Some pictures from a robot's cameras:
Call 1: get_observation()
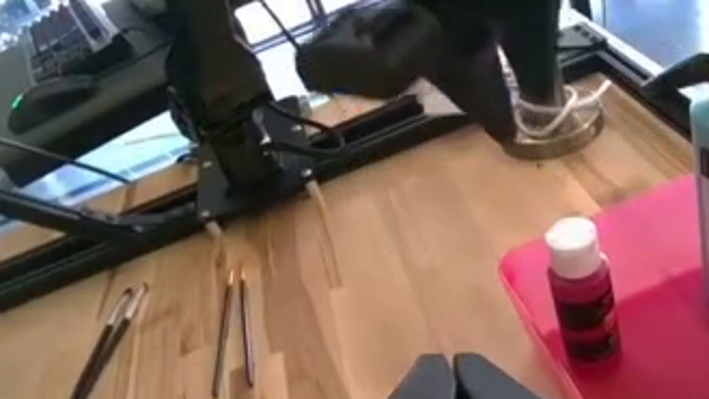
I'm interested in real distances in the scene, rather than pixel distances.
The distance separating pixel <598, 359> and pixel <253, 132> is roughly forty-one centimetres.
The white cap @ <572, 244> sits thirty-six centimetres from the camera.
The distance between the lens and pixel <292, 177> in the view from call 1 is seventy centimetres.
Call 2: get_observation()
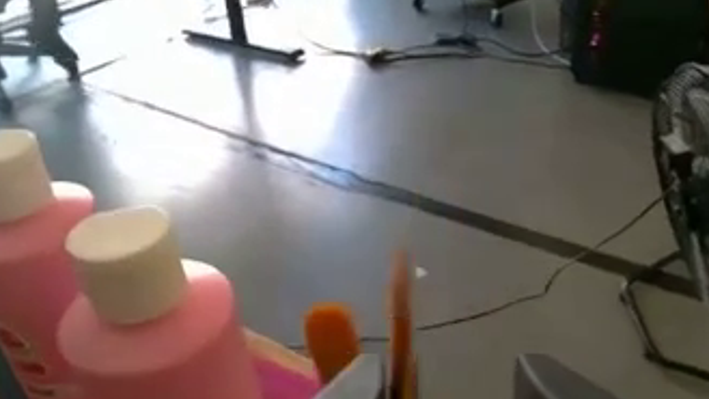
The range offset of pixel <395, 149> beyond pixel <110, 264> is two hundred twenty-four centimetres.
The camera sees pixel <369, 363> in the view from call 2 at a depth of ten centimetres.
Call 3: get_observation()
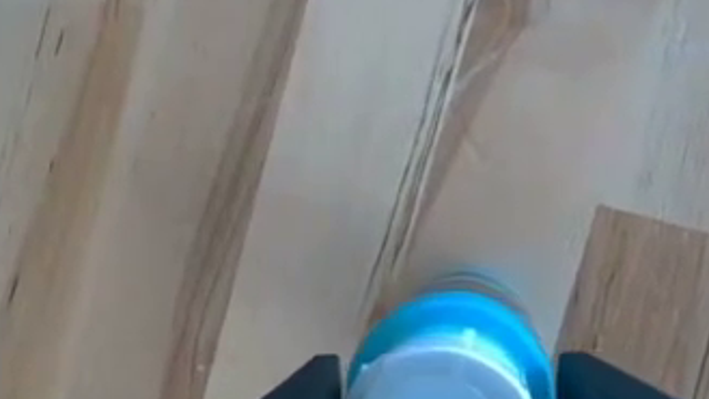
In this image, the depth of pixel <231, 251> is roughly nineteen centimetres.
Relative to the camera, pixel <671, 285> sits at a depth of seventeen centimetres.
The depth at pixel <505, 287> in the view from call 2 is one hundred seventy-three centimetres.
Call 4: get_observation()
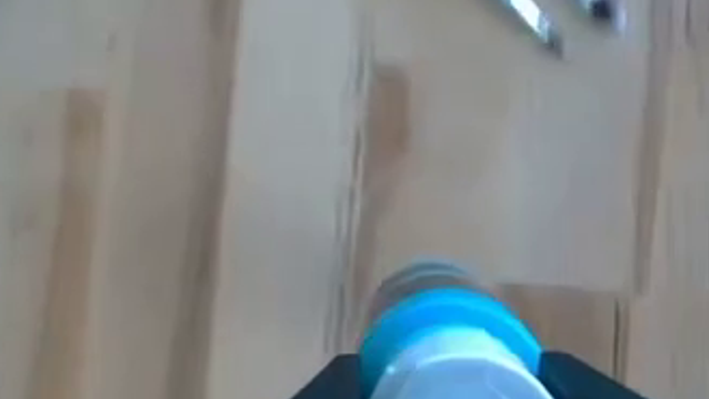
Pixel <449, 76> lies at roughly twenty-one centimetres from the camera.
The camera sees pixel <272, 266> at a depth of twenty-two centimetres.
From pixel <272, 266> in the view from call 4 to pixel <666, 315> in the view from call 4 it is twelve centimetres.
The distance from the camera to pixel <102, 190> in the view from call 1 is eighty-eight centimetres.
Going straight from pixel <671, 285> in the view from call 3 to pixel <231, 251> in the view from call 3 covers twelve centimetres.
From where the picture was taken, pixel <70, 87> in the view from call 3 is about twenty centimetres away.
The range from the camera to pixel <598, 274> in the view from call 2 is one hundred seventy-three centimetres.
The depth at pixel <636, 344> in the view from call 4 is twenty centimetres.
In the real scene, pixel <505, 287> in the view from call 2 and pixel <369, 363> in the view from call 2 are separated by one hundred sixty-nine centimetres, point to point.
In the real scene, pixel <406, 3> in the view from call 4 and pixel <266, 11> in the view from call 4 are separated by four centimetres, point to point.
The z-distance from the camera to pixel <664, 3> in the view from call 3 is eighteen centimetres.
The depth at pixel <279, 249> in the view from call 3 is nineteen centimetres.
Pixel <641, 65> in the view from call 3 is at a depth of eighteen centimetres.
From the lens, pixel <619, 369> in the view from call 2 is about one hundred forty-five centimetres away.
